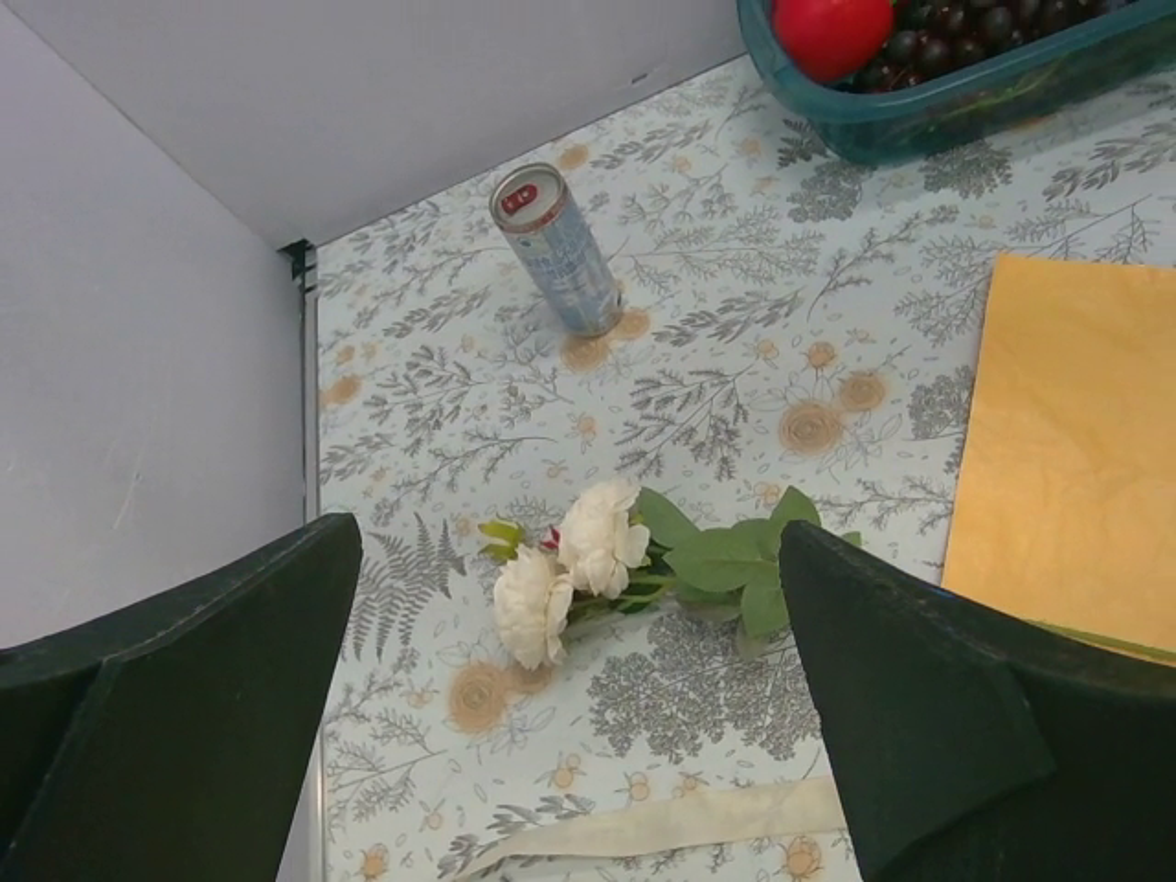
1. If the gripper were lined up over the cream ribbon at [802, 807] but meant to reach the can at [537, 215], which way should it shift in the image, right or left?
left
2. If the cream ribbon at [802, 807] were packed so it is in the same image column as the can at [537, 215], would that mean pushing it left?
yes
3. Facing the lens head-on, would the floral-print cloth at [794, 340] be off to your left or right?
left
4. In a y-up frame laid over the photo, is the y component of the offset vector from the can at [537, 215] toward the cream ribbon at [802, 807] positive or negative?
negative
